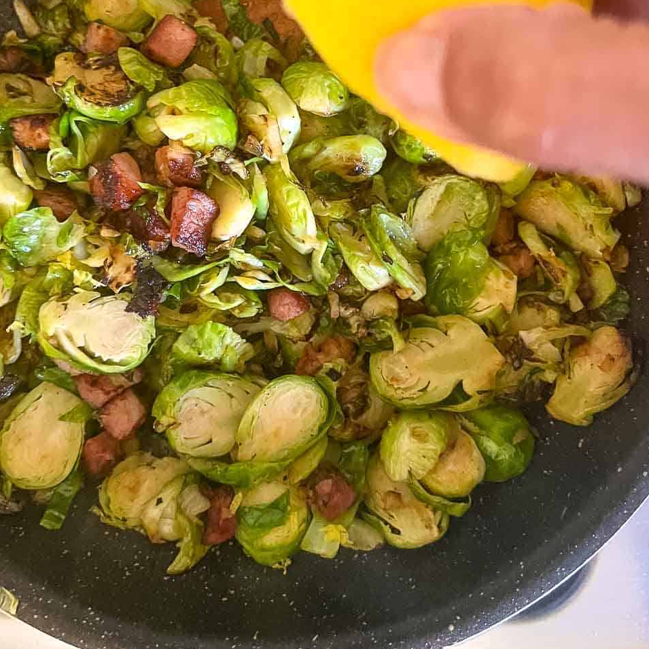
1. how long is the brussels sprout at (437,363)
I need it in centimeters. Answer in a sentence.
The longest side of the brussels sprout at (437,363) is approximately 4.0 cm.
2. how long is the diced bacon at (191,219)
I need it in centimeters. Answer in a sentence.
The longest side of the diced bacon at (191,219) is approximately 2.0 cm.
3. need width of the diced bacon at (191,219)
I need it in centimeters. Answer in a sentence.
The breadth of the diced bacon at (191,219) is about 1.3 cm.
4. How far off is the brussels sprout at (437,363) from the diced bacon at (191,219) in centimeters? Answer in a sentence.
Between the diced bacon at (191,219) and the brussels sprout at (437,363), the distance is 8.8 cm.
